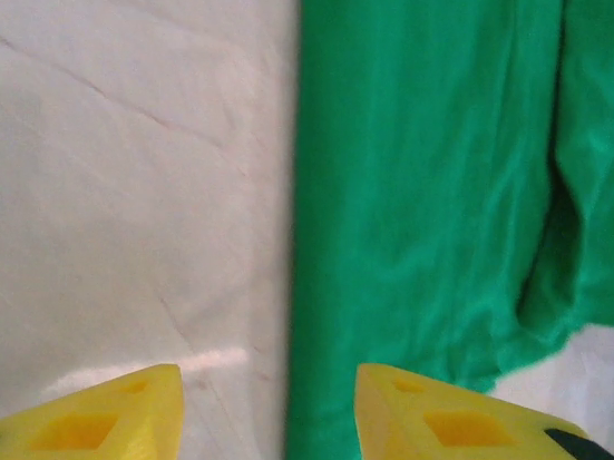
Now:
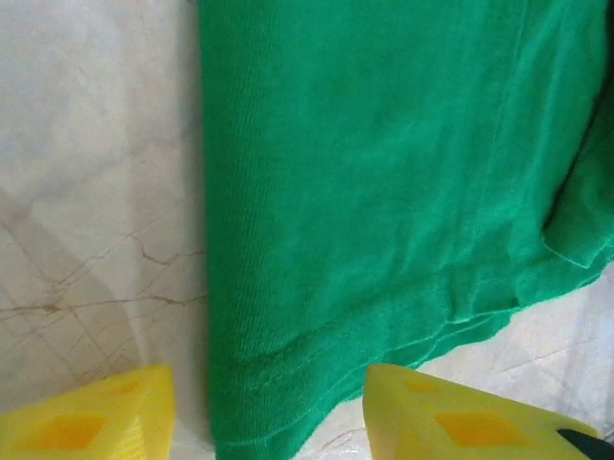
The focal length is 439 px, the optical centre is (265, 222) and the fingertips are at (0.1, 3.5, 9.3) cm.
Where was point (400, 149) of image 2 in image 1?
[411, 267]
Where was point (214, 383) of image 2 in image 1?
[294, 437]
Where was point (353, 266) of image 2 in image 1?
[382, 350]
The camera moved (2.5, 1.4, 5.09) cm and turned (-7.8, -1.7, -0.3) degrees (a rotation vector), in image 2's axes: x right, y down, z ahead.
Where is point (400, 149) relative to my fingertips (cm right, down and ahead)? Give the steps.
Same point in image 1: (411, 267)
Lens distortion: small
Corrected for the turn = (411, 267) rotated by (7.8, 1.7, 0.3) degrees = (425, 208)
Shift in y = 208 - 149 = 59 px
Pixels from centre = 208 - 222 = -14 px
Depth = (focal length * move down - pixels from centre * move ahead) / shift = (439 * 1.4 - (-14) * 5.09) / 59 = (614.6 - (-71.26)) / 59 = 685.86 / 59 = 11.6 cm
Right of the camera = (x - centre x) * depth / focal length = (400 - 265) * 11.6 / 439 = 3.6 cm
Down from the camera = (y - centre y) * depth / focal length = (149 - 222) * 11.6 / 439 = -1.9 cm
From the fingertips = (right, down, depth) - fingertips = (3.6, -1.9, 11.6) - (0.1, 3.5, 9.3) = (3.5, -5.4, 2.3) cm
If I closed now, would that point be between the fingertips? no
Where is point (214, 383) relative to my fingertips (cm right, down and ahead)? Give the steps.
Same point in image 1: (294, 437)
Lens distortion: small
Corrected for the turn = (294, 437) rotated by (7.8, 1.7, 0.3) degrees = (304, 368)
Shift in x = 304 - 214 = 90 px
Pixels from centre = 304 - 265 = 39 px
Depth = (focal length * move right - pixels from centre * move ahead) / shift = (439 * 2.5 - 39 * 5.09) / 90 = (1097.5 - 198.51) / 90 = 898.99 / 90 = 10.0 cm
Right of the camera = (x - centre x) * depth / focal length = (214 - 265) * 10.0 / 439 = -1.2 cm
Down from the camera = (y - centre y) * depth / focal length = (383 - 222) * 10.0 / 439 = 3.7 cm
From the fingertips = (right, down, depth) - fingertips = (-1.2, 3.7, 10.0) - (0.1, 3.5, 9.3) = (-1.3, 0.2, 0.7) cm
If I closed now, would that point be between the fingertips? maybe
